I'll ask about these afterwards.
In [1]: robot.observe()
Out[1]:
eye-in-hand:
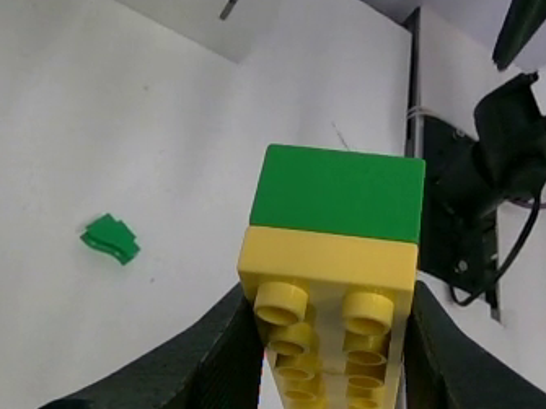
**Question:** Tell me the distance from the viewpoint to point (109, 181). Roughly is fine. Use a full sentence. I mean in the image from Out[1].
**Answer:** The depth at point (109, 181) is 46 cm.

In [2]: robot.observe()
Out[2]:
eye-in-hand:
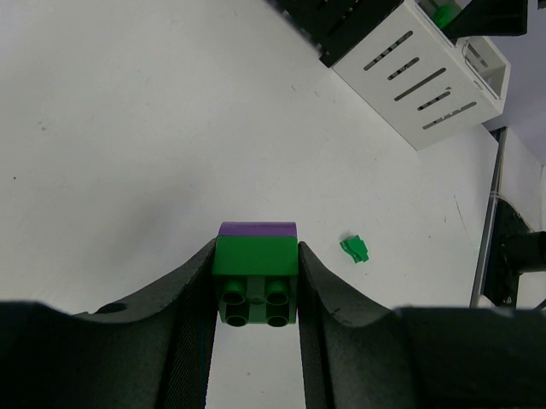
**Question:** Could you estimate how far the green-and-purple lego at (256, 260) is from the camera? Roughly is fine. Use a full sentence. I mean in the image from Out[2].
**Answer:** The estimated depth of the green-and-purple lego at (256, 260) from the camera is 13 cm.

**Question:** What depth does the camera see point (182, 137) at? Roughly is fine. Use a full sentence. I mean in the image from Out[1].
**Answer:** Along the camera's viewing axis, point (182, 137) is 51 cm out.

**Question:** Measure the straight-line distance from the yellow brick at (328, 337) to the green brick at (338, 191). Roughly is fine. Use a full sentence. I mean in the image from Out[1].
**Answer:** In the real scene, the yellow brick at (328, 337) and the green brick at (338, 191) are separated by 3 cm, point to point.

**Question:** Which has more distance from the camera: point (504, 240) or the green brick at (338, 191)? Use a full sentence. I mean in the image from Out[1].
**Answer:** Checking the green brick at (338, 191) against point (504, 240), the farther from the camera turns out to be point (504, 240).

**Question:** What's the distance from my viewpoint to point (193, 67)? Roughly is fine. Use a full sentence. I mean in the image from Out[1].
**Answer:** Relative to the camera, point (193, 67) sits at a depth of 55 cm.

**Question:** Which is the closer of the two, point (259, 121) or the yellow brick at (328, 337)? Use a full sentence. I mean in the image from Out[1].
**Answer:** Of point (259, 121) and the yellow brick at (328, 337), the shallower in depth is the yellow brick at (328, 337).

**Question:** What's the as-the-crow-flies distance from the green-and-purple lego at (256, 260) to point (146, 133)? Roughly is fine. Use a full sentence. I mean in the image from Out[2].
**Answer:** The distance separating the green-and-purple lego at (256, 260) and point (146, 133) is roughly 24 cm.

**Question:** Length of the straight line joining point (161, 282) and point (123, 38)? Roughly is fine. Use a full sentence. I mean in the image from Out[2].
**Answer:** Between point (161, 282) and point (123, 38), the distance is 32 cm.

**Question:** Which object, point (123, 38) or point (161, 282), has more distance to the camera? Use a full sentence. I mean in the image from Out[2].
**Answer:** Of point (123, 38) and point (161, 282), the one sitting further away is point (123, 38).

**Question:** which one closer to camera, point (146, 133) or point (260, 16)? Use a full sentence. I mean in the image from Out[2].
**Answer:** Comparing point (146, 133) and point (260, 16), the smaller distance from the camera belongs to point (146, 133).

